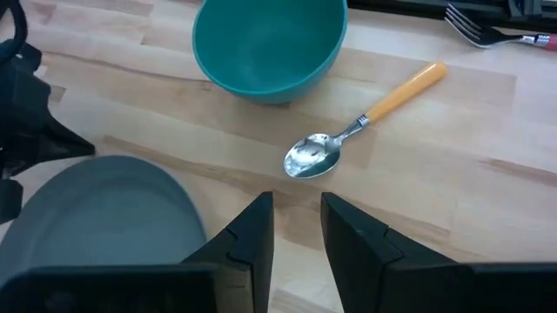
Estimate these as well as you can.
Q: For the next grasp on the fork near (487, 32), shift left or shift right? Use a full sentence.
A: Compared with the jaws, the fork near (487, 32) is off to the right.
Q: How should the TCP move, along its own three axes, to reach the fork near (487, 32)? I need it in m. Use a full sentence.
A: The fingertips will meet the fork near (487, 32) after a gripper-frame move of 0.204 m to the right, 0.074 m up and 0.219 m forward.
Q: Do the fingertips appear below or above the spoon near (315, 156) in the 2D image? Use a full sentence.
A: In the 2D image, the fingertips are below the spoon near (315, 156).
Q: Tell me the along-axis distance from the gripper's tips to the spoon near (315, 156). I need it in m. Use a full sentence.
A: Looking down the gripper's axis, the fingertips are behind the spoon near (315, 156) by 0.161 m.
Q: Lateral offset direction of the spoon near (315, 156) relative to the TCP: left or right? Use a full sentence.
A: In the photo, the spoon near (315, 156) is found to the right of the gripper.
